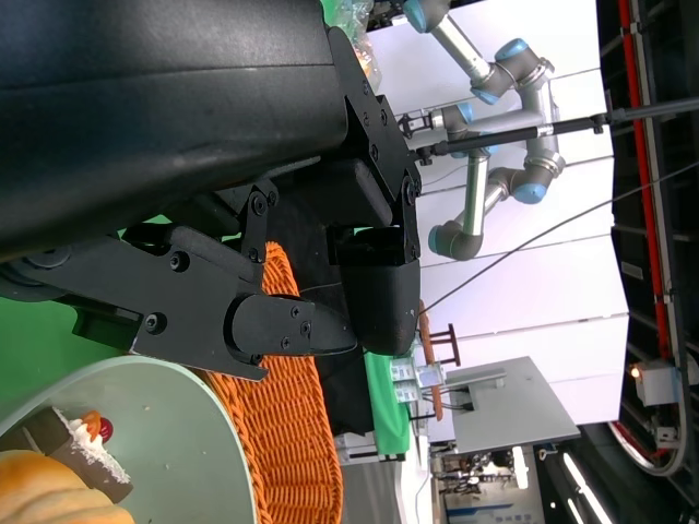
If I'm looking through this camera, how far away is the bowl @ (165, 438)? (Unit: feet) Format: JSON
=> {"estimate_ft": 0.8}
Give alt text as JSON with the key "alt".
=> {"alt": "A black robot gripper above a pale green bowl of food-like items and an orange woven basket, with robot arms in the background"}
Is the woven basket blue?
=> No, it's orange.
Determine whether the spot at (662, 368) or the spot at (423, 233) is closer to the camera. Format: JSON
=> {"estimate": "spot at (423, 233)"}
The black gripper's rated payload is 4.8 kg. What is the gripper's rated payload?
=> The gripper's rated payload is 4.8 kg.
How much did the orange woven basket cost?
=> Can't tell from the photo.
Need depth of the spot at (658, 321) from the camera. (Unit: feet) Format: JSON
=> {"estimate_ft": 12.0}
